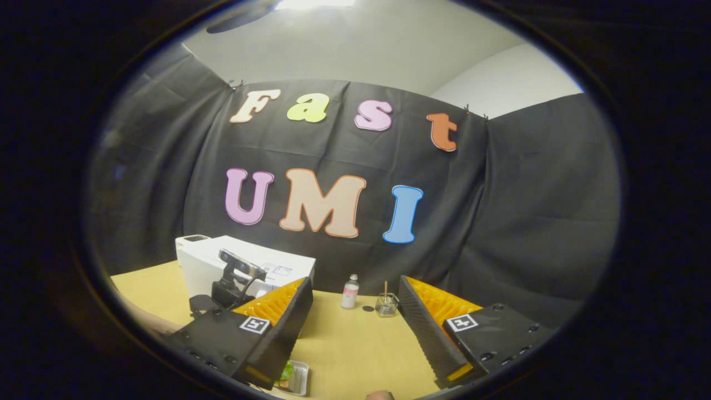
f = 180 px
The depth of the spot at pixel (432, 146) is 33.6in.
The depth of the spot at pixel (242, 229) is 30.4in.
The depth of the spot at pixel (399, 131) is 33.6in.
